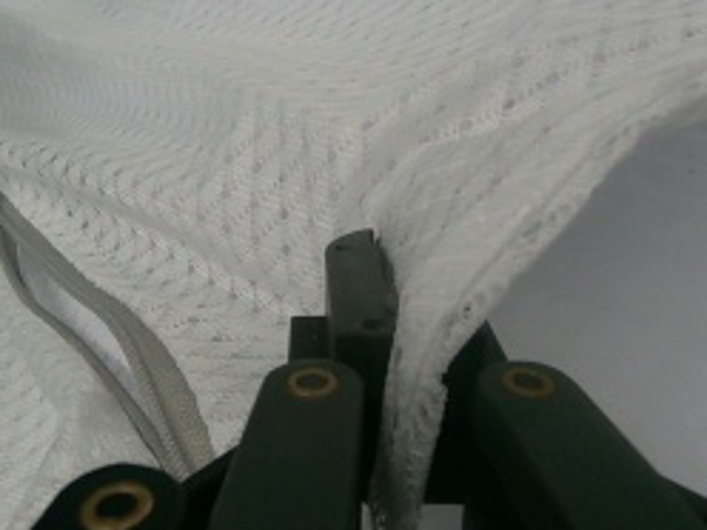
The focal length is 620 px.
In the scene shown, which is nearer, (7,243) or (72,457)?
(72,457)

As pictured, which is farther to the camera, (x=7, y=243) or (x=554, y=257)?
(x=7, y=243)

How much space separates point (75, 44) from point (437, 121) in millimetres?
147

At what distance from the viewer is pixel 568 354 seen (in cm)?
12.3

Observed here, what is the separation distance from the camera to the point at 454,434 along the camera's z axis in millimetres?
79

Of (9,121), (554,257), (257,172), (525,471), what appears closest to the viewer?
(525,471)

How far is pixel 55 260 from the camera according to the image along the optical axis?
6.74 inches

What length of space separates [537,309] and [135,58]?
14.8cm

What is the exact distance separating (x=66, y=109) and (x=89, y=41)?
27 millimetres

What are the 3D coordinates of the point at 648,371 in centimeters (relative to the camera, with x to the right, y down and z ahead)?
(5.4, 2.0, 11.7)

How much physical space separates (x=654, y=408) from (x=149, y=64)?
0.167m

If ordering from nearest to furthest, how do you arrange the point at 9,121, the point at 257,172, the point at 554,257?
the point at 554,257 → the point at 257,172 → the point at 9,121

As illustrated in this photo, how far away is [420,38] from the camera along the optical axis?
0.154m

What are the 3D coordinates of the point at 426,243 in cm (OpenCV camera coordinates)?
(1.1, -0.3, 9.6)

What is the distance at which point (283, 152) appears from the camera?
0.517 feet

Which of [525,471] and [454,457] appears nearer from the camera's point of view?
[525,471]

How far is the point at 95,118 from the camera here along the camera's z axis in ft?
0.635

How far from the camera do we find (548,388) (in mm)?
70

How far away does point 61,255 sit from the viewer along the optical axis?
0.562 feet

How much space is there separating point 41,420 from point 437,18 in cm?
14.6

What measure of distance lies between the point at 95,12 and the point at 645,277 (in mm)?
198

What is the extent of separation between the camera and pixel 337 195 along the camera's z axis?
0.139 meters

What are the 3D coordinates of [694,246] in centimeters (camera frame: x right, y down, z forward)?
(6.5, -0.4, 12.0)
